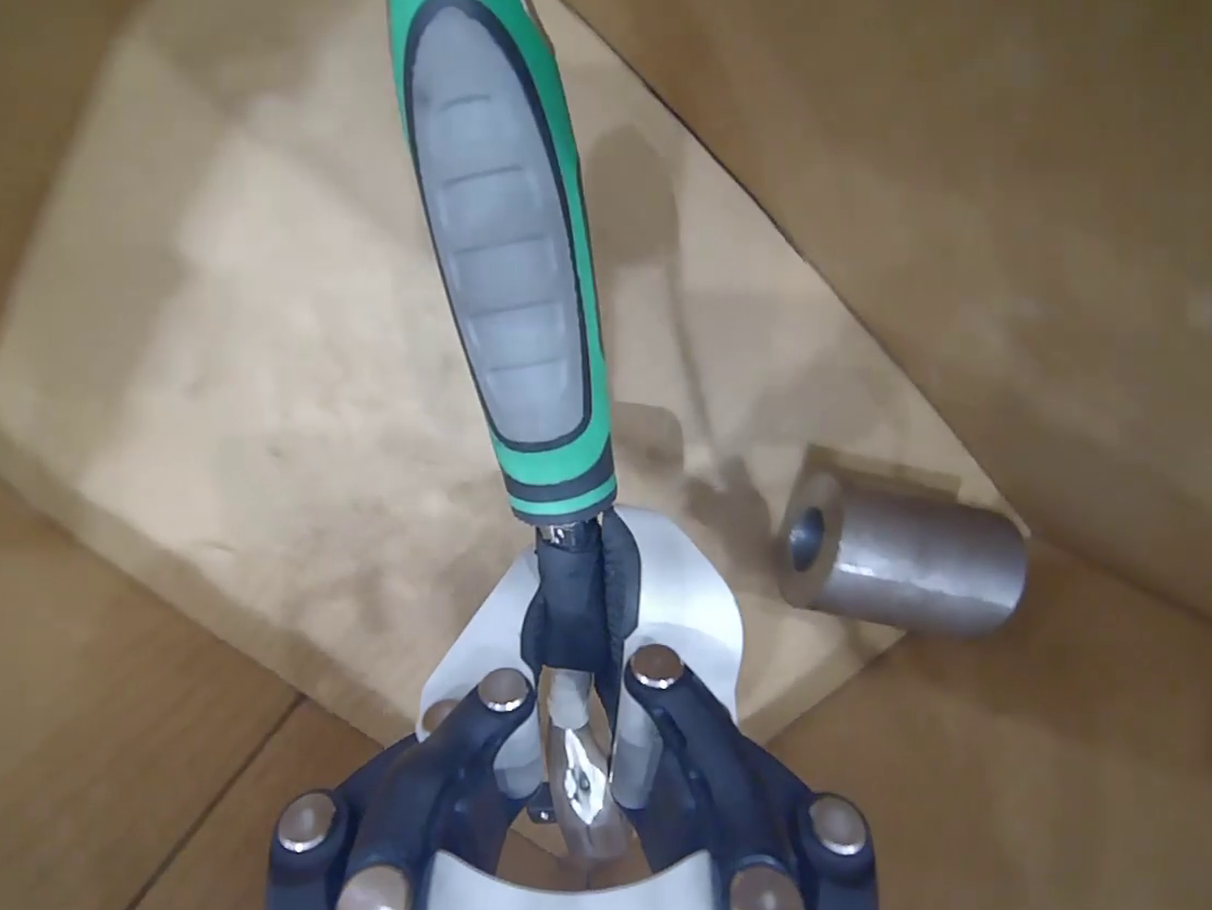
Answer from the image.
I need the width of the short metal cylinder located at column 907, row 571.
3.5 cm

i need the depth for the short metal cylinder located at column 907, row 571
13.3 cm

